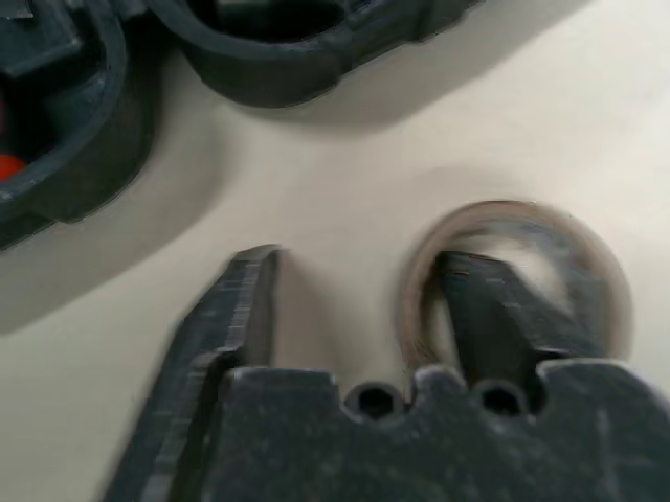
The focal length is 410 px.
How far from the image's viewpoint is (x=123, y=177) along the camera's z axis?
4.09 inches

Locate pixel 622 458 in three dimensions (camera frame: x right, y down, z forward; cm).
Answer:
(3.5, 2.6, 5.0)

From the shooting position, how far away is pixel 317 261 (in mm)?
106

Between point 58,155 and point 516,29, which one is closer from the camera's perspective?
point 58,155

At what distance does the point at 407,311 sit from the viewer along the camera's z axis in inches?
4.08

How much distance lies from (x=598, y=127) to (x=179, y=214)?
0.384 feet

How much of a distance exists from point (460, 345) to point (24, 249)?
0.362ft

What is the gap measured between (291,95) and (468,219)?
5.6 cm

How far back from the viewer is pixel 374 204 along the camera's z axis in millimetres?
110

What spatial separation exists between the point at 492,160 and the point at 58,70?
0.113m

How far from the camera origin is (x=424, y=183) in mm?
112

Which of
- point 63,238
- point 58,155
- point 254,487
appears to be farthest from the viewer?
point 63,238

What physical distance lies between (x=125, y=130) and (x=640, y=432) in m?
0.107

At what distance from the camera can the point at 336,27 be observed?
94 millimetres

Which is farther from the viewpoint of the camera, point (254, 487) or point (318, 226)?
point (318, 226)

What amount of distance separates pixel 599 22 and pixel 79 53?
145mm

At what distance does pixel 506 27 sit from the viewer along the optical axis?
0.124 metres

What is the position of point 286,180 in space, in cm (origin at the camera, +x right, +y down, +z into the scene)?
(-1.3, -1.8, 11.1)

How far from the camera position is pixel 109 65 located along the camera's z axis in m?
0.089

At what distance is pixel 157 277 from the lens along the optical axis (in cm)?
10.3

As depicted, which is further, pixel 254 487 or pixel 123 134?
pixel 123 134

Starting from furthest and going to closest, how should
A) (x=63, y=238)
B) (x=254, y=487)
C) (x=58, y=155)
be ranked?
(x=63, y=238), (x=58, y=155), (x=254, y=487)

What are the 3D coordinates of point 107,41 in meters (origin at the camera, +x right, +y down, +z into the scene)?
(-0.050, -0.045, 0.090)
